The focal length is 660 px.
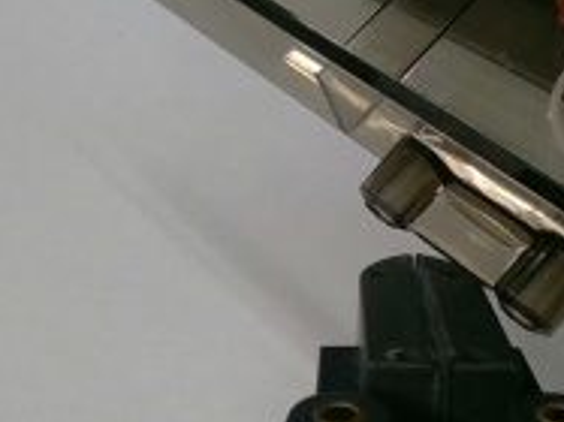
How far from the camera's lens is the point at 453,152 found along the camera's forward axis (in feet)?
0.270

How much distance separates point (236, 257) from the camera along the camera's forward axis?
0.198 meters

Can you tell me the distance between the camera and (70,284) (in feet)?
0.702

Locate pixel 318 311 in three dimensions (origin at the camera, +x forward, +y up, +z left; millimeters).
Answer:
(181, -28, -10)

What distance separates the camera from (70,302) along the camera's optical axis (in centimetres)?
21.1

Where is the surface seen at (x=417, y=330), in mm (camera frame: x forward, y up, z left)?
(80, -15, -17)

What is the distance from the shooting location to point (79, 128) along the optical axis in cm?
24.4

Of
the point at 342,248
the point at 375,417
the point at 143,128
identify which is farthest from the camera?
the point at 143,128

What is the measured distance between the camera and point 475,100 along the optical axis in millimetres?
194

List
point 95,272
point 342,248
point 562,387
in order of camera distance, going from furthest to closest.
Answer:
point 95,272, point 342,248, point 562,387

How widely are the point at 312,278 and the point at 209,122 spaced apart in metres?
0.070

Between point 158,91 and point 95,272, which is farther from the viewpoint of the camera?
point 158,91

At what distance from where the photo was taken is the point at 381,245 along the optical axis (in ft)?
0.600

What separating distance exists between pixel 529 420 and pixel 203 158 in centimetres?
16.6

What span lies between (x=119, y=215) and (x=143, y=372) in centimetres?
5.5

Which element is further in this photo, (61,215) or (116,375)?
(61,215)

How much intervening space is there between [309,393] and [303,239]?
0.045 meters

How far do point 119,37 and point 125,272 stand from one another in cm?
9.8

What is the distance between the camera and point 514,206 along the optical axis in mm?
79

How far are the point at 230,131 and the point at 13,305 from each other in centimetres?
9.0

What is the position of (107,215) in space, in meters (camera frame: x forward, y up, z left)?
(0.221, -0.002, 0.056)

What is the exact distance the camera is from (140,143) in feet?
0.757

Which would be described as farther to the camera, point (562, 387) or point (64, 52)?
point (64, 52)
